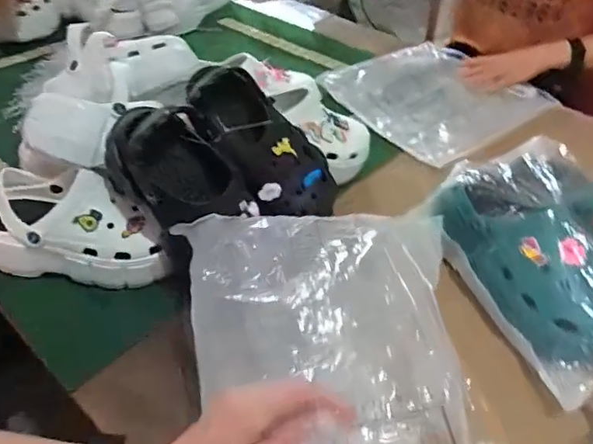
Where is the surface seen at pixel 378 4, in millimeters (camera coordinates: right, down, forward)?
(397, -1053, 2466)

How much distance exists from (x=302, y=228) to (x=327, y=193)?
0.12 m

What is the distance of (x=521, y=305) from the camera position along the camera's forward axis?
0.55 meters

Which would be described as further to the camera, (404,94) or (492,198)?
(404,94)

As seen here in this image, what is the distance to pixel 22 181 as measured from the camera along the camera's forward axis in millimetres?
589

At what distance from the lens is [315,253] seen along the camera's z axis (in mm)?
511

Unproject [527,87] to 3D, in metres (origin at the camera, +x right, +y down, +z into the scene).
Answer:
(0.434, -0.254, 0.974)

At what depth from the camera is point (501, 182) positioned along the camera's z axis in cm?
61.2

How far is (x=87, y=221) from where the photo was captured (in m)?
0.55

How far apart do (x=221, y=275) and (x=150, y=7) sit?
75.2 cm

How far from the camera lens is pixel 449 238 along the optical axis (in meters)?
0.59

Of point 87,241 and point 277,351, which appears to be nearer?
point 277,351

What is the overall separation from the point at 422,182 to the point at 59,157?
492 millimetres

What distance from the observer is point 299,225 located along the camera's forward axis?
531mm

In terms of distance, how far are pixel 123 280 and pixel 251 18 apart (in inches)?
32.68

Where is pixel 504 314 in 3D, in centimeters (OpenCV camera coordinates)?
(22.1, 9.9, 55.0)

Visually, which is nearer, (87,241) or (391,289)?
(391,289)

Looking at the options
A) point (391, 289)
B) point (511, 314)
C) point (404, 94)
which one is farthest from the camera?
point (404, 94)

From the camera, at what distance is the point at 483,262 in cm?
57.3

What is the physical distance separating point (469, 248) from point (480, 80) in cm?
52.2

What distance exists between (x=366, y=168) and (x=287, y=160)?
23.6 centimetres

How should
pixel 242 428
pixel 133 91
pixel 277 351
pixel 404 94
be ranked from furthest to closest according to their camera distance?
pixel 404 94 → pixel 133 91 → pixel 277 351 → pixel 242 428

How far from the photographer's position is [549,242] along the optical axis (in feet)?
1.80
